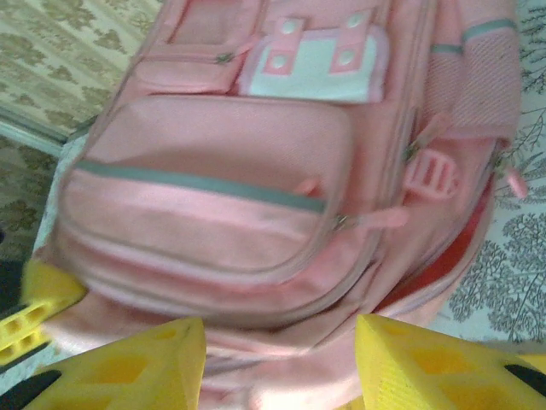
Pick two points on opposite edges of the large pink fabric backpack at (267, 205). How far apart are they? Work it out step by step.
True size ≈ 31.7 cm
Edges: (59, 205), (491, 205)
Size in pixels = 491 - 59 = 432 px
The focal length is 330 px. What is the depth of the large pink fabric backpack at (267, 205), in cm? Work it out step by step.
Depth = focal length × true size / size in pixels = 330 × 31.7 / 432 = 24.2 cm
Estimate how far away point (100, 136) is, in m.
0.295
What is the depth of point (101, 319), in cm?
21.3
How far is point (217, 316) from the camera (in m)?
0.197
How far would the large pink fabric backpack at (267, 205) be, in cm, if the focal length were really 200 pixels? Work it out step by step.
Depth = focal length × true size / size in pixels = 200 × 31.7 / 432 = 14.7 cm
